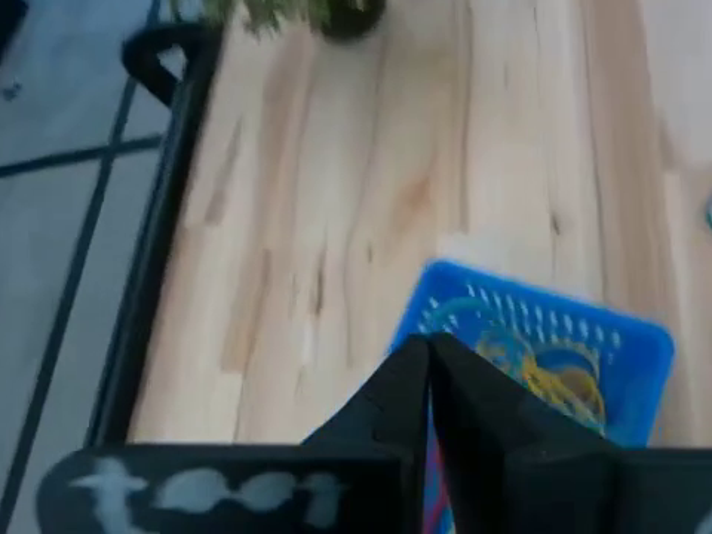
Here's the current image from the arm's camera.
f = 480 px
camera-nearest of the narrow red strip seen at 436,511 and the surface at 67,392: The narrow red strip seen at 436,511
